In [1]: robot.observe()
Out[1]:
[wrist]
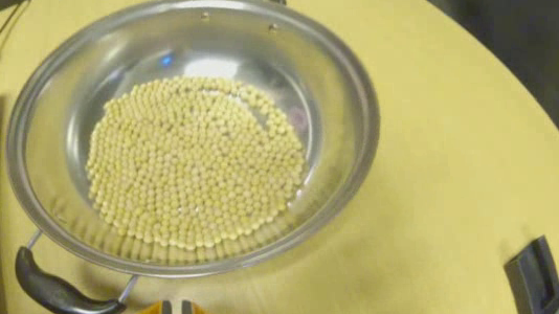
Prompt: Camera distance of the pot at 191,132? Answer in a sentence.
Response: It's about 11 inches away.

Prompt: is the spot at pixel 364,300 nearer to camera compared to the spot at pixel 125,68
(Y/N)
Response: Y

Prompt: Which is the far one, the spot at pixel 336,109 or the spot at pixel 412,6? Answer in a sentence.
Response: I think the spot at pixel 412,6.

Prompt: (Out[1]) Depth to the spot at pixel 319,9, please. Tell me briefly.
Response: About 17 inches.

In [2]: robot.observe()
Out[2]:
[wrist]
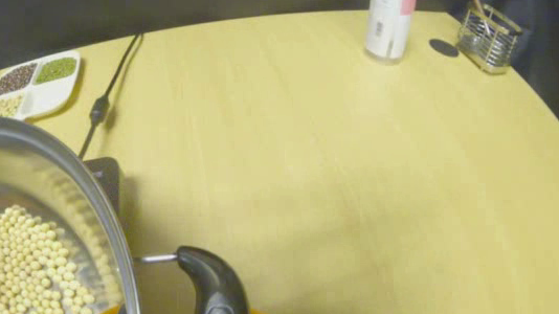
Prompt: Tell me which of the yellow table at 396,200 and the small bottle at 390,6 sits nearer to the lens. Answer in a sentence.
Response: The yellow table is closer.

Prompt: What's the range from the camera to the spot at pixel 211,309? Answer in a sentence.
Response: That's 4 inches.

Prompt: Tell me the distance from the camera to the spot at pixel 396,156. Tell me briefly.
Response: 14 inches.

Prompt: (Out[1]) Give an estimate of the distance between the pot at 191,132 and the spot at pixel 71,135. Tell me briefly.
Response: ~4 inches

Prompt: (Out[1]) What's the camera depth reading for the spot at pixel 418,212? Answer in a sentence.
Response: I'd say 11 inches.

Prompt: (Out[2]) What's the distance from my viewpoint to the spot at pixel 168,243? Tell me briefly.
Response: Somewhere near 11 inches.

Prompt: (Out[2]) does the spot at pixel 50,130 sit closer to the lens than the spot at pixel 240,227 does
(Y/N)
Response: N

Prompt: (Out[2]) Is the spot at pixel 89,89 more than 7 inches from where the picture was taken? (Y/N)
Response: Y

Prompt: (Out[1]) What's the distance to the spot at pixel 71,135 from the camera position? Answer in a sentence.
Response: Its depth is about 10 inches.

